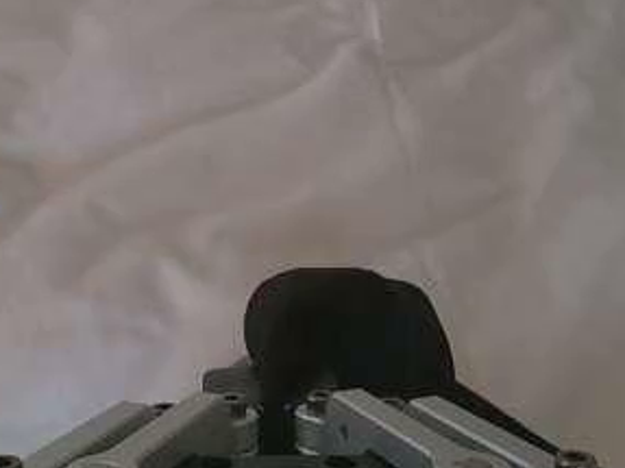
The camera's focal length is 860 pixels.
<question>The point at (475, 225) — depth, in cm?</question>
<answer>49.4 centimetres or so.</answer>
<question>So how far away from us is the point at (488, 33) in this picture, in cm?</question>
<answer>I'd say 80.2 centimetres.</answer>
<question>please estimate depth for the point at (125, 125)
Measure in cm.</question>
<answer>Maybe 42.1 centimetres.</answer>
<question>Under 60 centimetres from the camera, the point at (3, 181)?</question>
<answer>yep</answer>
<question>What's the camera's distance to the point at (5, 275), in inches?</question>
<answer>Close to 11.8 inches.</answer>
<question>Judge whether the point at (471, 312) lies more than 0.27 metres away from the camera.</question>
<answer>yep</answer>
